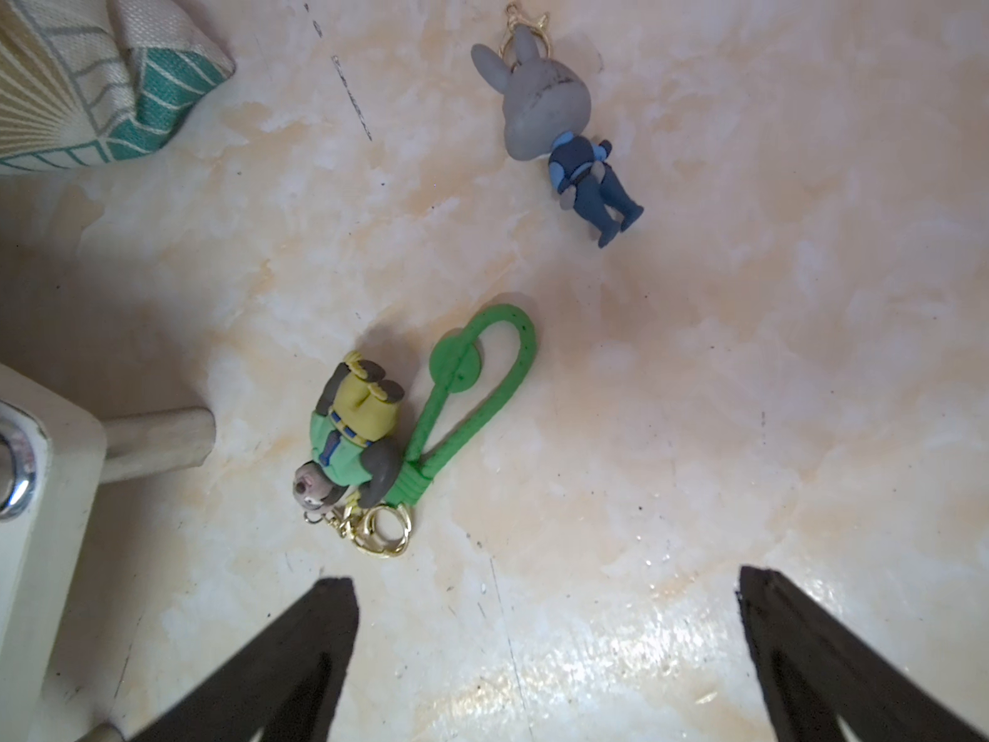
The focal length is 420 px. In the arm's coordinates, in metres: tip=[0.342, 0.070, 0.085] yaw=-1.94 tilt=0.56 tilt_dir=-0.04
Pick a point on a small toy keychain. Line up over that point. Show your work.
Small toy keychain: at (547, 97)
Spot straight below the gripper: (585, 519)
Error right in the image ≈ -0.008 m
Error up in the image ≈ 0.138 m
Image right, in the arm's axes = (cos(yaw), sin(yaw)) = (cos(-1.94), sin(-1.94)) = (-0.361, -0.933)
Image up, in the arm's axes = (-sin(yaw), cos(yaw)) = (0.933, -0.361)
Move = error right * image right + error up * image up = -0.008 * (-0.361, -0.933) + 0.138 * (0.933, -0.361) = (0.132, -0.042) m
Goal = tip + move = (0.342, 0.070) + (0.132, -0.042) = (0.474, 0.028) m
Length of the move = sqrt(0.132^2 + (-0.042)^2) = 0.139 m
Lined up to begin with (within 0.02 m)? 0.139 >= 0.02, so no
